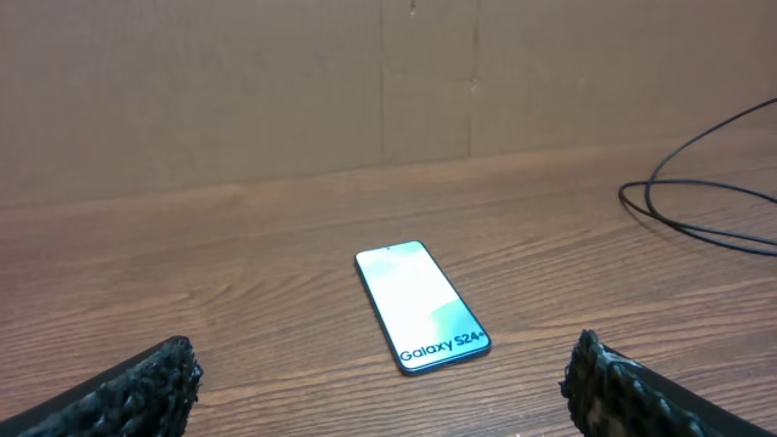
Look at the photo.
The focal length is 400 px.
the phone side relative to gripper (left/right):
right
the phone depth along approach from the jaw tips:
172 millimetres
